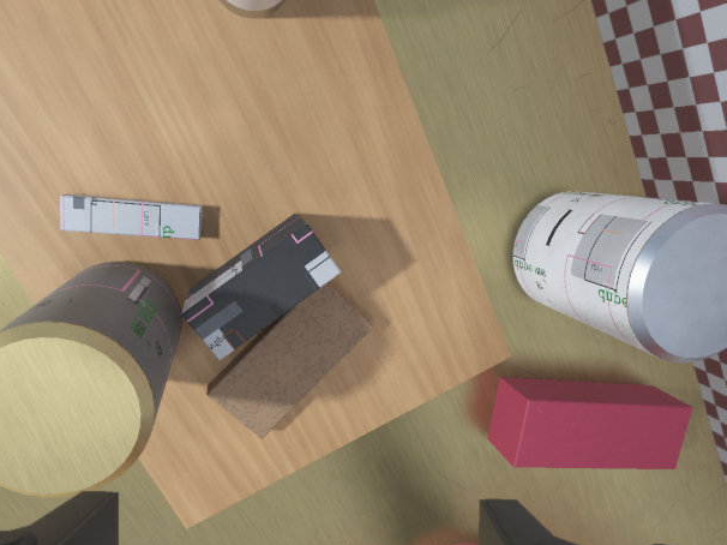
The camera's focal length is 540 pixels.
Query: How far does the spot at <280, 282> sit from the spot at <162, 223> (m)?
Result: 0.076 m.
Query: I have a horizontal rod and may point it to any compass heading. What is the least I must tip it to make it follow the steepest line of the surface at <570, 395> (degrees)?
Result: 90°.
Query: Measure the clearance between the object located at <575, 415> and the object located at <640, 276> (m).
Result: 0.051 m.
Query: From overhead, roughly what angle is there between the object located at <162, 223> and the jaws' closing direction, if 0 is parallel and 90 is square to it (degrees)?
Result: 5°.
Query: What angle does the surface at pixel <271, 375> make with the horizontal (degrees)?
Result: 0°.
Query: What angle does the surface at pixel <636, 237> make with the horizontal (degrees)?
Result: 90°.
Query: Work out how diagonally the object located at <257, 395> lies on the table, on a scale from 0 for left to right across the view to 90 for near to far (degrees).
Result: 43°.
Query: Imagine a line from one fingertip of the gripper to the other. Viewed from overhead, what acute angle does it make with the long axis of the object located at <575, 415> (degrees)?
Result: 7°.
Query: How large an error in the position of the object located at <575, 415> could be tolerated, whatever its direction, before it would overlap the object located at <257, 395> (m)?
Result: 0.101 m.
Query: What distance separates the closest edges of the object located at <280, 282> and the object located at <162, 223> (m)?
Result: 0.019 m.
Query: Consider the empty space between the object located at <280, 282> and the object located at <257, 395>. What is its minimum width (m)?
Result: 0.007 m.
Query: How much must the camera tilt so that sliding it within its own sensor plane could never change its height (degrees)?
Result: 18°.
